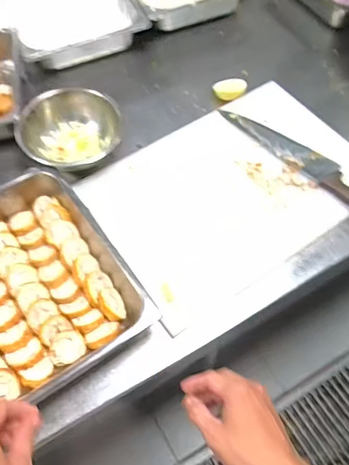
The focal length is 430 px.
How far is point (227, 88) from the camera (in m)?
0.812
